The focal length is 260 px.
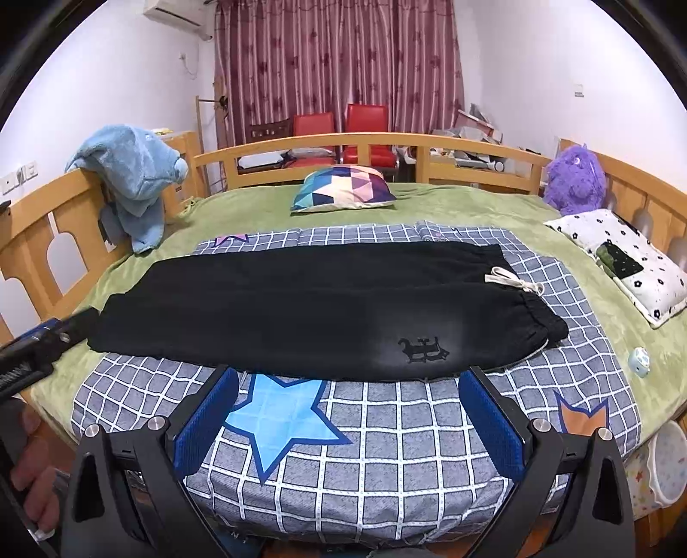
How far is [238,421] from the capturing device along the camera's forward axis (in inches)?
10.96

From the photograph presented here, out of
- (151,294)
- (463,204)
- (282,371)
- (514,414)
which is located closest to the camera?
(514,414)

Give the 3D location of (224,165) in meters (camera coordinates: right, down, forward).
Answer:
(-0.607, -0.625, 1.090)

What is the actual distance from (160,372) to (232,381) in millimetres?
345

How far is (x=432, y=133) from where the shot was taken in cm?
212.6

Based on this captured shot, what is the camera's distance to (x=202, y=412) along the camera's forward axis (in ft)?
0.248

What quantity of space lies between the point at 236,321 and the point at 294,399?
0.176 meters

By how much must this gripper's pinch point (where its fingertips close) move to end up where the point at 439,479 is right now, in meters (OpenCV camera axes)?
(0.095, 0.160, 0.086)

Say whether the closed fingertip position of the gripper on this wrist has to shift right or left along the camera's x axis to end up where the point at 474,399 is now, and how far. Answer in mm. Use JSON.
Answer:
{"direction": "right", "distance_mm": 51}

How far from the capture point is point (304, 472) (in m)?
0.230

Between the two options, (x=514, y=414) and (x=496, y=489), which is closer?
(x=514, y=414)

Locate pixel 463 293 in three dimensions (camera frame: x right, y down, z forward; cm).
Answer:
(19.8, 0.2, 42.7)

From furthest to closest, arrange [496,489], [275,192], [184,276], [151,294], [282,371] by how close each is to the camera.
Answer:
1. [275,192]
2. [184,276]
3. [151,294]
4. [282,371]
5. [496,489]

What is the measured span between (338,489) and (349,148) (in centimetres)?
229.0

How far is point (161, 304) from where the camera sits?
0.449 meters

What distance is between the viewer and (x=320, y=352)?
1.194ft

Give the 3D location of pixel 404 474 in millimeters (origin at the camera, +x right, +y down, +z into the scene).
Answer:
(59, 191, 227)

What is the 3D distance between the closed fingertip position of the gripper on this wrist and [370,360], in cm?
23.3

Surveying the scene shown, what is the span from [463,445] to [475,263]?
0.400 metres

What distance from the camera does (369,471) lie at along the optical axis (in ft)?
0.760

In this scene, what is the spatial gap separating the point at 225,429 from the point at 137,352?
25.5 cm

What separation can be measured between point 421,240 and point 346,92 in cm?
207.9

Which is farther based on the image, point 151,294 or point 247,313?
point 151,294

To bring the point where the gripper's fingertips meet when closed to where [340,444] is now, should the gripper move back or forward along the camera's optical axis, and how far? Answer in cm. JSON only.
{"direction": "forward", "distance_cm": 13.0}

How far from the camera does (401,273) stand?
0.527 metres

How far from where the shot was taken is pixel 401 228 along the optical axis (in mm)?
715

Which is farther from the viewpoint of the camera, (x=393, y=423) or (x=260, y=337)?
(x=260, y=337)
